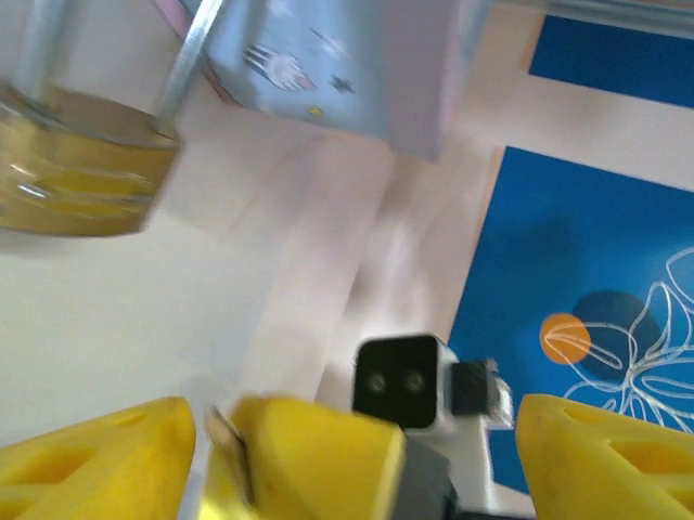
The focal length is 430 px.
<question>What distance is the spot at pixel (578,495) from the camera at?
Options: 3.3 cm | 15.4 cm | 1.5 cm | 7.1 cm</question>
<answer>7.1 cm</answer>
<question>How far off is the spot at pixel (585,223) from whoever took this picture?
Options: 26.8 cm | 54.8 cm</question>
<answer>54.8 cm</answer>
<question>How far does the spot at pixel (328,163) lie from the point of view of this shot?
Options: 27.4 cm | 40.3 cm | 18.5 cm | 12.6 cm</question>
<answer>27.4 cm</answer>
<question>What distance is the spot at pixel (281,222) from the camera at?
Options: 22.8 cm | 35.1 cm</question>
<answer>22.8 cm</answer>
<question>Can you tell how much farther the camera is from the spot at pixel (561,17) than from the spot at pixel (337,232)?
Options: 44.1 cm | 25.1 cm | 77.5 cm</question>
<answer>25.1 cm</answer>
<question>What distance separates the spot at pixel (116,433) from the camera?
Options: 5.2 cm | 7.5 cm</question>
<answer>7.5 cm</answer>
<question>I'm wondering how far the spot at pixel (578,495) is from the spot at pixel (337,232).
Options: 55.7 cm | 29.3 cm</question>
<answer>29.3 cm</answer>
